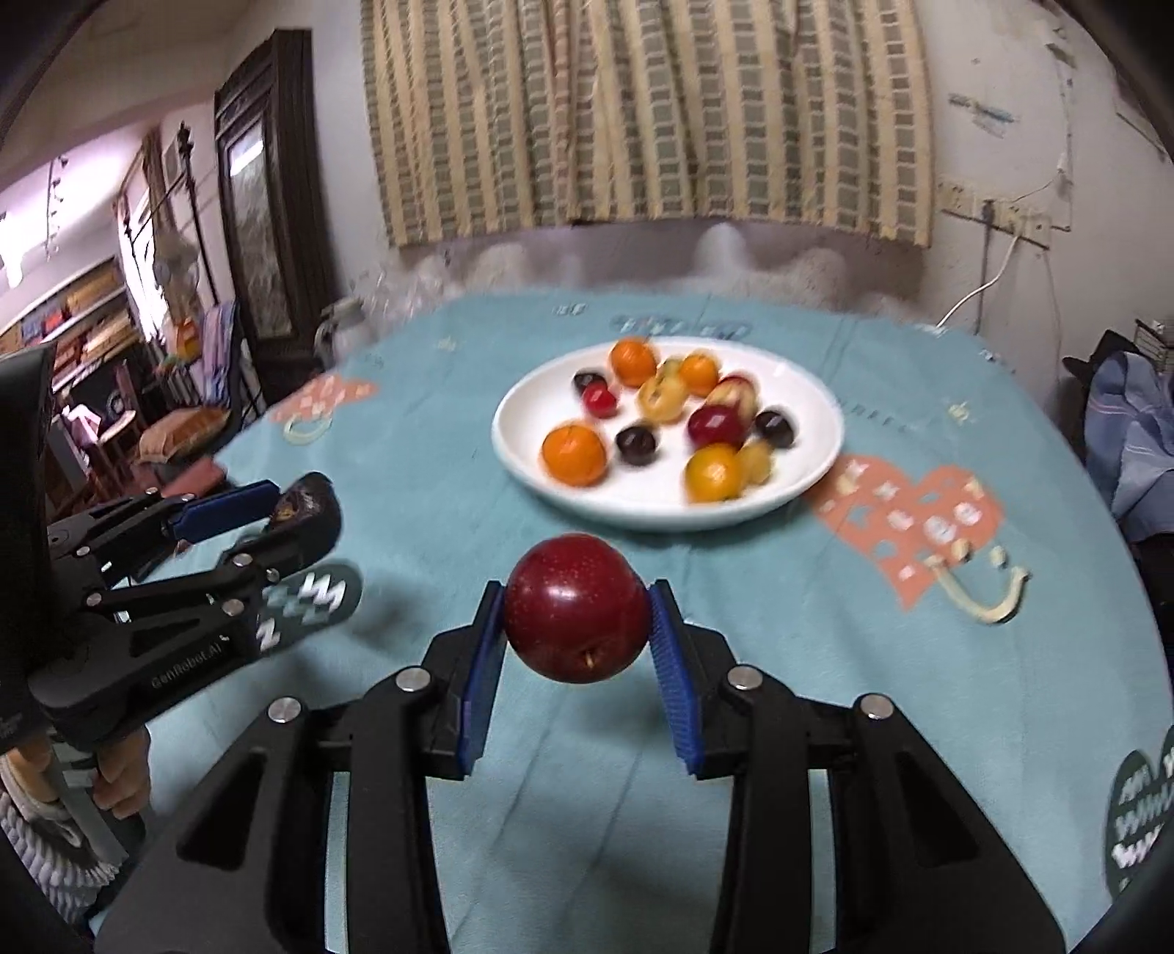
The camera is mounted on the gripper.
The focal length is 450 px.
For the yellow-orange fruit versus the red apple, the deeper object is the yellow-orange fruit.
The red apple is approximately 1.5 inches in width.
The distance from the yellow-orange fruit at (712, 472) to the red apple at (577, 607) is 6.4 inches.
